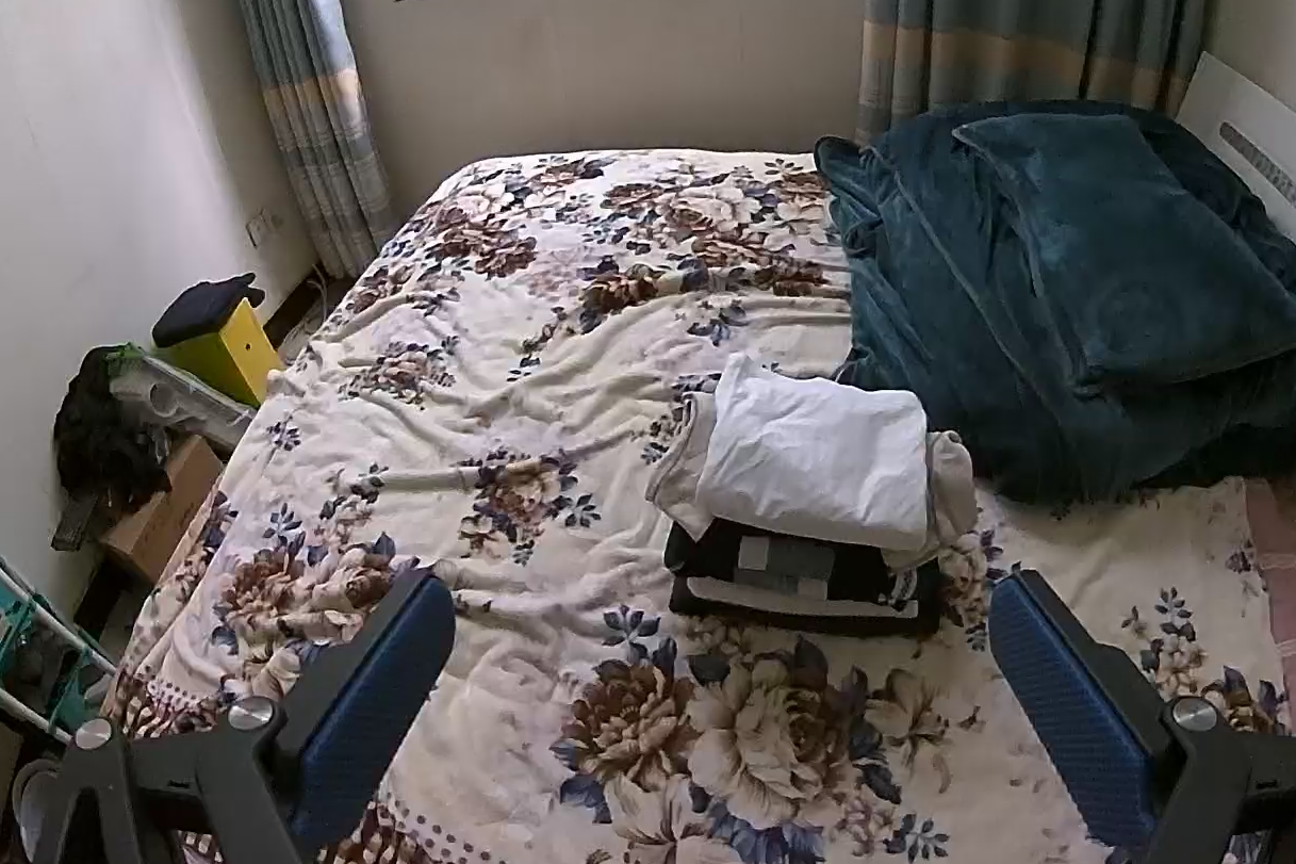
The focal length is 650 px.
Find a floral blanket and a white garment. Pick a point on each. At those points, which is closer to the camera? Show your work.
Floral blanket: at (698, 830), depth ≈ 53.6 cm
White garment: at (821, 459), depth ≈ 64.2 cm
Depths: 53.6 < 64.2
Closer to the camera: floral blanket
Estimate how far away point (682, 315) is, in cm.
110.8
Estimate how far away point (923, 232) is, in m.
1.044
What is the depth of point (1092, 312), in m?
0.782
